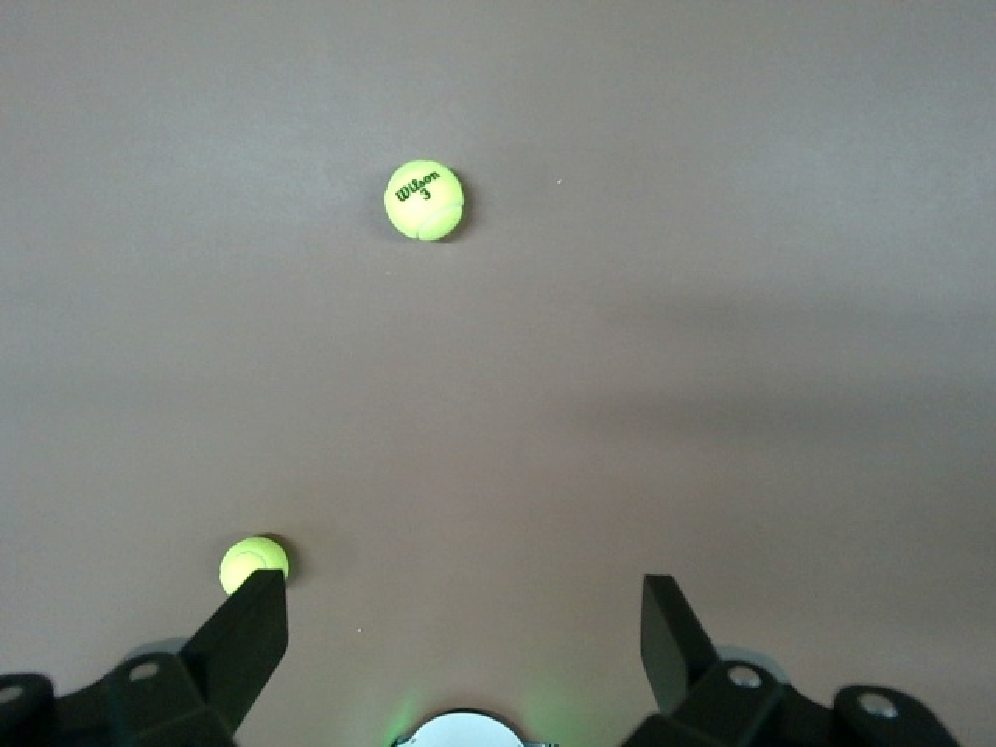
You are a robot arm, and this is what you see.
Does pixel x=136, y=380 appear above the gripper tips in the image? yes
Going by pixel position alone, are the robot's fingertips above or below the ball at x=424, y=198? below
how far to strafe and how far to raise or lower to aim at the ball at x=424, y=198 0.057 m left; 0.185 m up
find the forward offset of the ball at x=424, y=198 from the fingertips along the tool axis 0.364 m
